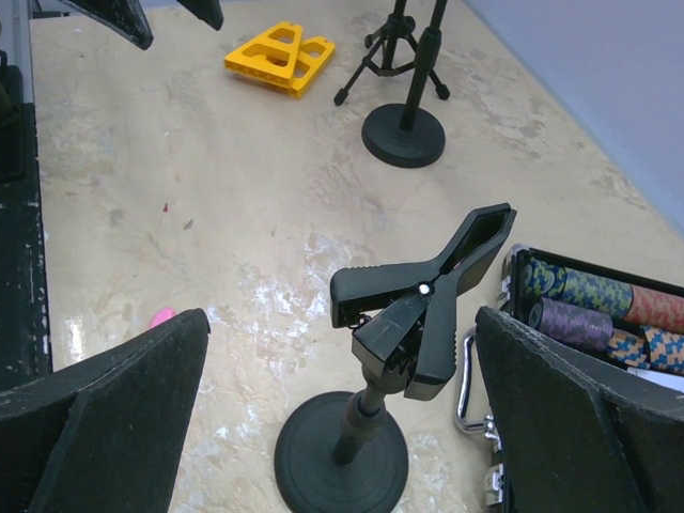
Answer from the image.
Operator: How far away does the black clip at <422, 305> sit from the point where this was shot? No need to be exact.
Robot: Approx. 158 mm
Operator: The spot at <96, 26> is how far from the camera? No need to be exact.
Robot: Approx. 681 mm
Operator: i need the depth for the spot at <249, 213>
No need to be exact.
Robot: Approx. 517 mm
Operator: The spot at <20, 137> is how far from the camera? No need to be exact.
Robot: Approx. 527 mm
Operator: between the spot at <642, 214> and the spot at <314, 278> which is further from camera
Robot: The spot at <642, 214>
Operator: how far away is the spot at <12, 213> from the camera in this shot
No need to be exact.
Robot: Approx. 479 mm
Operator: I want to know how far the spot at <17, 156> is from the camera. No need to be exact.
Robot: Approx. 511 mm
